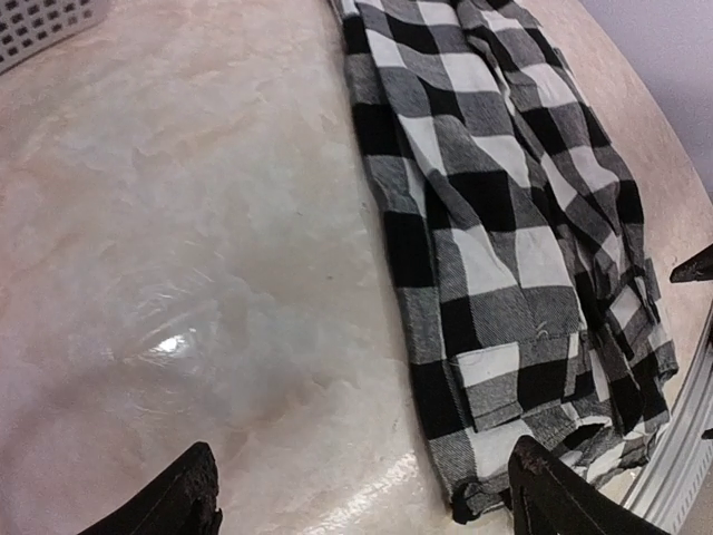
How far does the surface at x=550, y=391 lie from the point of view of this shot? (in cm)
20.7
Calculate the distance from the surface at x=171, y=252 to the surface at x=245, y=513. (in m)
0.130
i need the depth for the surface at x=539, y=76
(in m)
0.285
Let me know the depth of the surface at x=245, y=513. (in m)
0.155
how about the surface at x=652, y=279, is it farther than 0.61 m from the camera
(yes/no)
No
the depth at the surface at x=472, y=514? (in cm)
17.7
